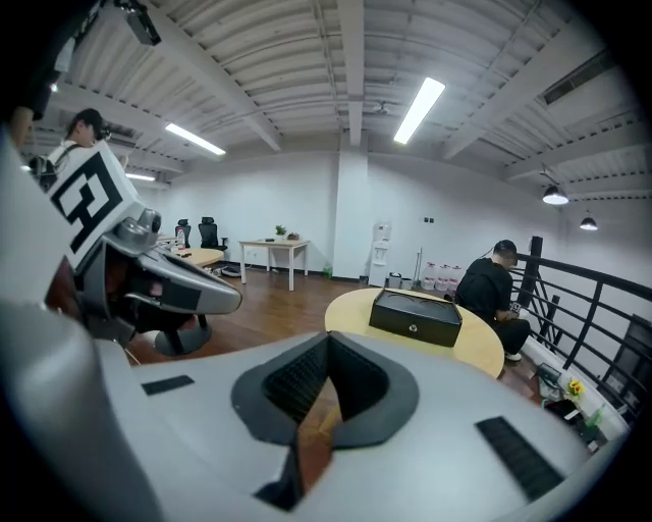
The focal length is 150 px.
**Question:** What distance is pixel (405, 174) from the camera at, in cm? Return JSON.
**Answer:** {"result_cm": 261.1}

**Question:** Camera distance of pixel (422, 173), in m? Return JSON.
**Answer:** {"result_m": 2.543}

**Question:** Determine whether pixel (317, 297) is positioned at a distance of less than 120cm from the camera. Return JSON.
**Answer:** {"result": false}

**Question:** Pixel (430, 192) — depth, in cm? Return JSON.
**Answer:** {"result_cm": 257.8}

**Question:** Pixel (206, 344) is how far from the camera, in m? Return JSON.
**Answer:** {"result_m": 1.033}

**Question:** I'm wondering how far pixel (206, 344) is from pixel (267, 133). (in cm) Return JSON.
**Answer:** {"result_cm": 330.7}

